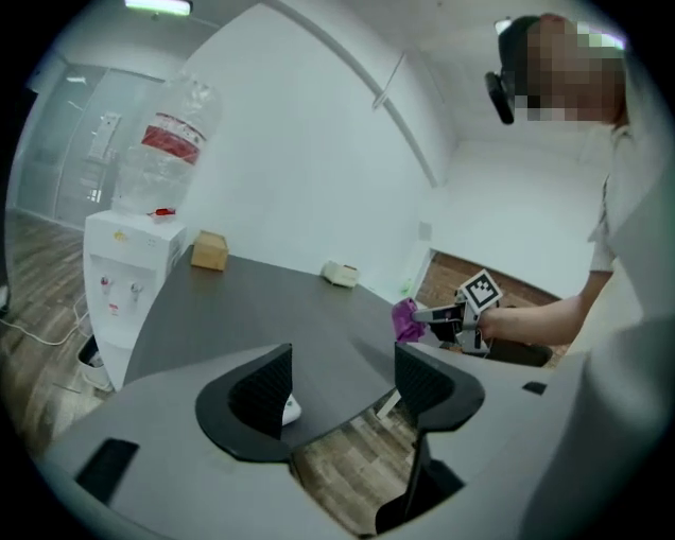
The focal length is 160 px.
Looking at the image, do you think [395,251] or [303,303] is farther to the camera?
[395,251]

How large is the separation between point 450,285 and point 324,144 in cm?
186.1

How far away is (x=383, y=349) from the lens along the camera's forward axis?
0.46 m

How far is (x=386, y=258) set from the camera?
4.858 feet

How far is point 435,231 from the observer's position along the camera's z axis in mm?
1723

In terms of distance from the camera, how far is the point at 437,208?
1734mm

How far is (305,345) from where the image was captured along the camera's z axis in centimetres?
34.5

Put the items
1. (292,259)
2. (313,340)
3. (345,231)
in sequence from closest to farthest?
(313,340), (292,259), (345,231)

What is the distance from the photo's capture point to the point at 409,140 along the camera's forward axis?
110.7 centimetres

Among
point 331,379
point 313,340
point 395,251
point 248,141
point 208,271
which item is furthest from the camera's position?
point 395,251

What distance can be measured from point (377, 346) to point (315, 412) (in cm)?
31.2

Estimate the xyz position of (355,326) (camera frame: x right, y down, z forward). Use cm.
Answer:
(6.1, 20.0, 54.6)

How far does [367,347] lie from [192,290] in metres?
0.50

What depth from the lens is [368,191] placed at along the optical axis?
1.06 m

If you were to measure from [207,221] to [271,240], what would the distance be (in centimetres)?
31.8

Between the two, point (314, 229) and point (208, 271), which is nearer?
point (208, 271)

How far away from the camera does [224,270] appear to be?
51.5 centimetres

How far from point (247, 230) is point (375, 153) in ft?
3.23

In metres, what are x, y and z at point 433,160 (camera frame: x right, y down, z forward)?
(1.032, -1.180, 1.360)

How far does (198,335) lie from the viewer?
224 millimetres

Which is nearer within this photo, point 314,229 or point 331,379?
point 331,379

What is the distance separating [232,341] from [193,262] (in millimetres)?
350

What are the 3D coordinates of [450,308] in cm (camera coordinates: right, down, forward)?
(23.0, 7.9, 28.2)
